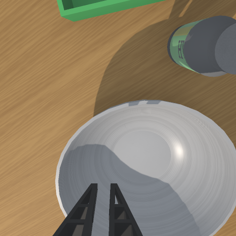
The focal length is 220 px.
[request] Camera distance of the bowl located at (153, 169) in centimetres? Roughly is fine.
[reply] 29 cm
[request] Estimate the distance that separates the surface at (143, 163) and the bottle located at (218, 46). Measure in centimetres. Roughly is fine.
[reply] 18 cm
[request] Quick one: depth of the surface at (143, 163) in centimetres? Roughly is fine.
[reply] 28 cm
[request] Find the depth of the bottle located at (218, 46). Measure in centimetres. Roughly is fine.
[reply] 13 cm
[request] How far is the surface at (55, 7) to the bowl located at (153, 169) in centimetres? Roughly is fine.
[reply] 22 cm
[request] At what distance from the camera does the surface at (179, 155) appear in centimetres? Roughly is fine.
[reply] 28 cm
